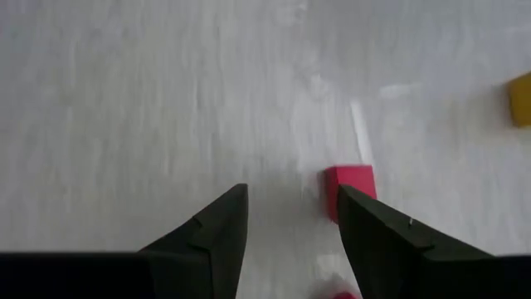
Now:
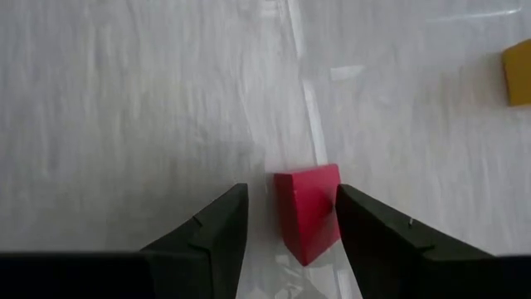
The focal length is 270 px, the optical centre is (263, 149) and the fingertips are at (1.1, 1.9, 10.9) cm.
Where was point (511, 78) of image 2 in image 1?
[512, 105]
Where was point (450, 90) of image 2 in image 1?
[459, 115]
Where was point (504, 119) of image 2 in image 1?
[507, 138]
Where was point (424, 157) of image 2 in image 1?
[437, 167]
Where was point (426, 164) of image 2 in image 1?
[439, 172]
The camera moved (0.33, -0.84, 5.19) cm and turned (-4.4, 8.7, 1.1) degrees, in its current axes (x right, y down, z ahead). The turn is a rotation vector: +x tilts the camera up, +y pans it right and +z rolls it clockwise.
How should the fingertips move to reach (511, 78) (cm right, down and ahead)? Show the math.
In image 1: (512, 105)
Lens distortion: small
Corrected for the turn = (512, 105) rotated by (4.4, -8.7, -1.1) degrees = (447, 86)
Shift in x = 447 − 511 = -64 px
Pixels from centre = 447 − 263 = 184 px
Depth = (focal length × move right − pixels from centre × move ahead) / shift = (270 × 0.33 − 184 × 5.19) / (-64) = (89.1 − 954.96) / (-64) = -865.86 / (-64) = 13.5 cm
Right of the camera ≈ 12.6 cm
Down from the camera ≈ -3.6 cm
Offset = (right, down, depth) − fingertips = (12.6, -3.6, 13.5) − (1.1, 1.9, 10.9) = (11.5, -5.5, 2.6) cm
Between the fingers? no
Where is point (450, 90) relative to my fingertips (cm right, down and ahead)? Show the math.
In image 1: (459, 115)
Lens distortion: small
Corrected for the turn = (459, 115) rotated by (4.4, -8.7, -1.1) degrees = (403, 95)
Shift in x = 403 − 450 = -47 px
Pixels from centre = 403 − 263 = 140 px
Depth = (focal length × move right − pixels from centre × move ahead) / shift = (270 × 0.33 − 140 × 5.19) / (-47) = (89.1 − 726.6) / (-47) = -637.5 / (-47) = 13.6 cm
Right of the camera ≈ 9.6 cm
Down from the camera ≈ -3.0 cm
Offset = (right, down, depth) − fingertips = (9.6, -3.0, 13.6) − (1.1, 1.9, 10.9) = (8.5, -4.9, 2.7) cm
Between the fingers? no
